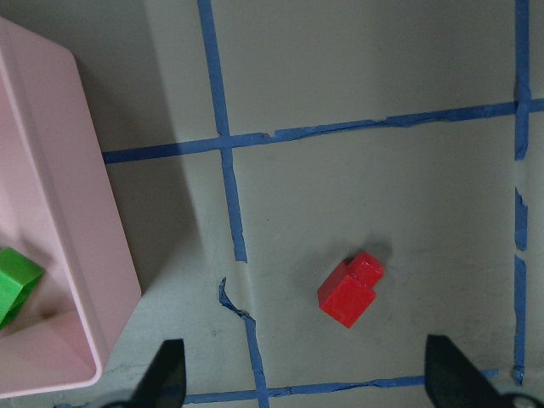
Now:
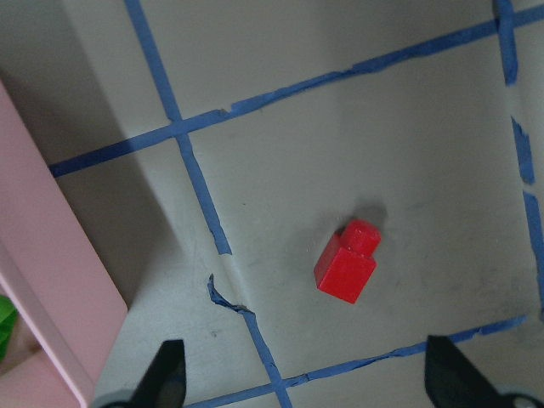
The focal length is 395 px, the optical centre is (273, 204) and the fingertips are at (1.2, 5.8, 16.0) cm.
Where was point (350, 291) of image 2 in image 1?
[348, 316]
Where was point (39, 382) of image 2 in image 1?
[48, 348]
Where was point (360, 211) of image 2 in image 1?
[369, 245]
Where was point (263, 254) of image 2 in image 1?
[275, 268]
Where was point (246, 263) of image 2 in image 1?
[258, 274]
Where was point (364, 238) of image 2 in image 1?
[369, 270]
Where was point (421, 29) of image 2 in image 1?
[451, 98]
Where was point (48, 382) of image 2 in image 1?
[57, 349]
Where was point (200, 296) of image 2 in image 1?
[209, 295]
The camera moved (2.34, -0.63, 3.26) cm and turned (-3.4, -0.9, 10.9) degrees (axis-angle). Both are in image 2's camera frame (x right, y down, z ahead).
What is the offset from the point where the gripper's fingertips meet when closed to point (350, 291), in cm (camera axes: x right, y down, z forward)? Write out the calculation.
Same point in image 1: (348, 316)
Lens distortion: small
Without the rotation = (348, 316) rotated by (3.4, 0.9, -10.9) degrees = (371, 275)
Shift in x = 371 - 350 = 21 px
Pixels from centre = 371 - 273 = 98 px
Depth = (focal length * move right - pixels from centre * move ahead) / shift = (395 * 2.34 - 98 * 3.26) / 21 = (924.3 - 319.48) / 21 = 604.82 / 21 = 28.8 cm
Right of the camera = (x - centre x) * depth / focal length = (350 - 273) * 28.8 / 395 = 5.6 cm
Down from the camera = (y - centre y) * depth / focal length = (291 - 204) * 28.8 / 395 = 6.3 cm
From the fingertips = (right, down, depth) - fingertips = (5.6, 6.3, 28.8) - (1.2, 5.8, 16.0) = (4.4, 0.5, 12.8) cm
Between the fingers? no
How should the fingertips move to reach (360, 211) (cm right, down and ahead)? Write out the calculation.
Same point in image 1: (369, 245)
Lens distortion: small
Without the rotation = (369, 245) rotated by (3.4, 0.9, -10.9) degrees = (379, 202)
Shift in x = 379 - 360 = 19 px
Pixels from centre = 379 - 273 = 106 px
Depth = (focal length * move right - pixels from centre * move ahead) / shift = (395 * 2.34 - 106 * 3.26) / 19 = (924.3 - 345.56) / 19 = 578.74 / 19 = 30.5 cm
Right of the camera = (x - centre x) * depth / focal length = (360 - 273) * 30.5 / 395 = 6.7 cm
Down from the camera = (y - centre y) * depth / focal length = (211 - 204) * 30.5 / 395 = 0.5 cm
From the fingertips = (right, down, depth) - fingertips = (6.7, 0.5, 30.5) - (1.2, 5.8, 16.0) = (5.5, -5.3, 14.5) cm
Between the fingers? no
